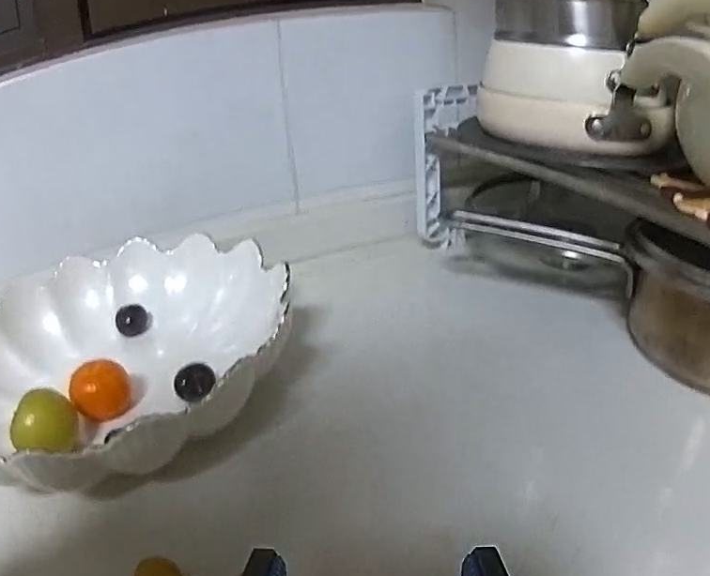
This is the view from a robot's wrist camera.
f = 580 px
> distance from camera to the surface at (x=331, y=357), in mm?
429
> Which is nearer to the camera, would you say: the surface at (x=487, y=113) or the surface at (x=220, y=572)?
surface at (x=220, y=572)
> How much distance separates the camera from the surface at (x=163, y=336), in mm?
463
